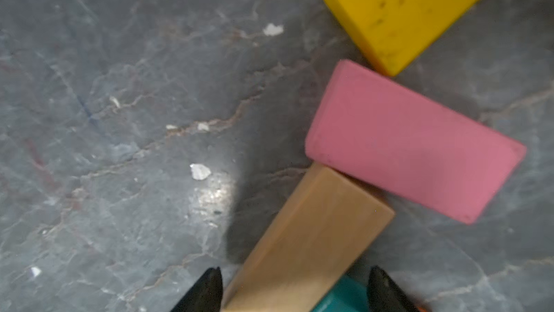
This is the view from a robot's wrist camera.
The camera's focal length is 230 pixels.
Euclidean distance to the pink block located at (413, 142) from fingertips (centimetres) = 6.6
depth of the tan block located at (302, 247) (centimetres) = 8.3
the tan block located at (302, 247) vertical offset from gripper line, end-effector frame (centimetres; positive means down) = -2.1
